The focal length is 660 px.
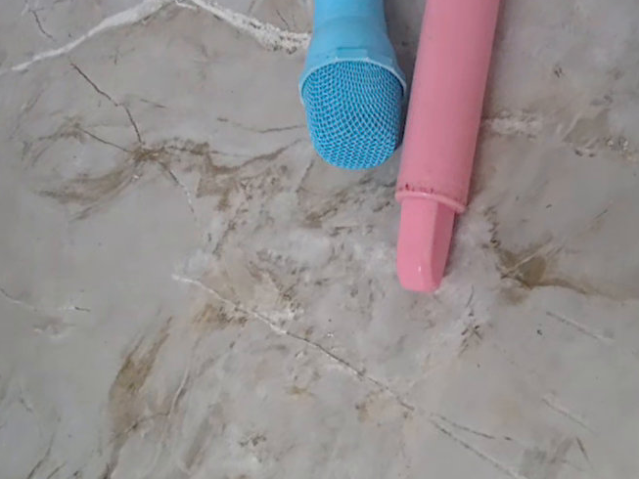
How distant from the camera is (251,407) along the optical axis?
0.339m

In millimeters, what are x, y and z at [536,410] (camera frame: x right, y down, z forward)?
(90, 66, 255)

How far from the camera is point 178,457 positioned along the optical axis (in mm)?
357

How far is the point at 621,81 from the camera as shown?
267 millimetres

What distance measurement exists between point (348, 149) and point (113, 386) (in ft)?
0.634

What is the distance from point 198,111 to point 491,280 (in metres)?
0.209

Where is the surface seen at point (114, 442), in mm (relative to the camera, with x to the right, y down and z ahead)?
(-106, 104, 385)

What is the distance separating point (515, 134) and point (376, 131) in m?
0.062

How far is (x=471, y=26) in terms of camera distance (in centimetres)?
28.4

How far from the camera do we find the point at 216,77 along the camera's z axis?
410mm

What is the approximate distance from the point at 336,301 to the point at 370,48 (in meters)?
0.111

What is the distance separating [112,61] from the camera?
0.467 meters

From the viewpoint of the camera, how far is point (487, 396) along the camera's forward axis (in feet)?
0.882

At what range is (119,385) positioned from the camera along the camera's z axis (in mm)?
393

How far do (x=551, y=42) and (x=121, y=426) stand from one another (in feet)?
0.958

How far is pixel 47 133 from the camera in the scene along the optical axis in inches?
19.11

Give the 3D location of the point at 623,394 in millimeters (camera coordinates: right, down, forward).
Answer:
(119, 57, 236)
